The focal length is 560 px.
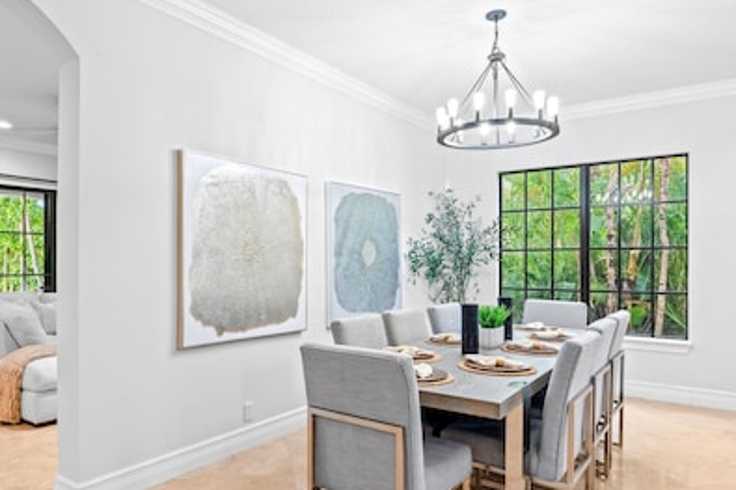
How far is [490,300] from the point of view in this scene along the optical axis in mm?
5937

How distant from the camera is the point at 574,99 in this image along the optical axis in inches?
209

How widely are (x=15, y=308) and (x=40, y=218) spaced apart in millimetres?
2706

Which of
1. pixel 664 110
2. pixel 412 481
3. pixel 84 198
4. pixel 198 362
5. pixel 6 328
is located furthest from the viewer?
pixel 664 110

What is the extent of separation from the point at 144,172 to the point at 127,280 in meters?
0.59

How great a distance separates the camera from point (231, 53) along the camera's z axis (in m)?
3.50

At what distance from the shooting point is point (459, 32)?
3.72 m

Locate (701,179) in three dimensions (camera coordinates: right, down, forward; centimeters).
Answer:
(278, -54, 504)

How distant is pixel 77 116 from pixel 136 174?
41 cm

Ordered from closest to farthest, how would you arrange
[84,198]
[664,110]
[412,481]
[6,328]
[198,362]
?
[412,481]
[84,198]
[198,362]
[6,328]
[664,110]

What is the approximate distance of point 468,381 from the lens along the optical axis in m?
2.43

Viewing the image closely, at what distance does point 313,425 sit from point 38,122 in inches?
202

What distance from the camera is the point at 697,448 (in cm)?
382

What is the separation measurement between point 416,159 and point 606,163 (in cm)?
173

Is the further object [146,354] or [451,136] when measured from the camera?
[451,136]

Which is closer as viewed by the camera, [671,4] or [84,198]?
[84,198]

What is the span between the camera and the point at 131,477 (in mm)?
2790

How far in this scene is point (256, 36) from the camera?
3616 mm

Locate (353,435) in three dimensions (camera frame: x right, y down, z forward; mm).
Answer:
(-63, 717, 2099)

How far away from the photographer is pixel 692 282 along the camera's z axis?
5055mm

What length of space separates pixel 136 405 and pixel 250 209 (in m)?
1.36

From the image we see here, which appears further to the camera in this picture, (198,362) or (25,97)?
(25,97)

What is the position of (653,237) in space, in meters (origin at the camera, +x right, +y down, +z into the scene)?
(2.51, -0.06, 5.26)
